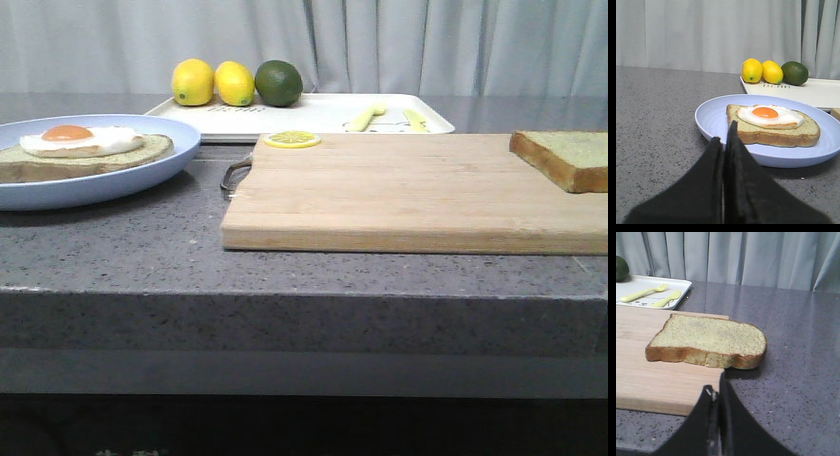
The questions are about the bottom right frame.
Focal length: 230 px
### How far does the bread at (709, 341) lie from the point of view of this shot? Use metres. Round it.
0.28 m.

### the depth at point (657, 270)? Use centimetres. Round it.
73 cm, roughly.

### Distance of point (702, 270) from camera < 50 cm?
no

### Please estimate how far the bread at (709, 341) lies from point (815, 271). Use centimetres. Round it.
That's roughly 57 cm.

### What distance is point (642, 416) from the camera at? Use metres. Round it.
Around 0.21 m.

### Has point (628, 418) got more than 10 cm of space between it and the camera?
yes

